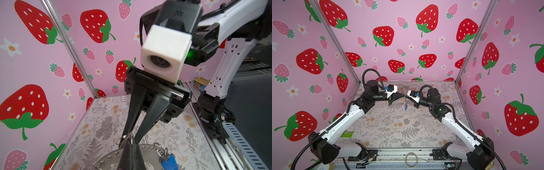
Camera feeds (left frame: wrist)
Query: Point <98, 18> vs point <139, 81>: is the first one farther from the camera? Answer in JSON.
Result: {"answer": true}
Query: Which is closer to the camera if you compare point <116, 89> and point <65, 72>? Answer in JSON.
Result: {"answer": "point <65, 72>"}
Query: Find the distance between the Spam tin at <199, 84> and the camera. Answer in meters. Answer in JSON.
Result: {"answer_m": 0.626}
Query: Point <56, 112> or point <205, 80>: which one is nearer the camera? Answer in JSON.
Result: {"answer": "point <56, 112>"}
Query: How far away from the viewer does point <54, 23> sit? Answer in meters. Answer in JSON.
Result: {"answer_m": 0.582}
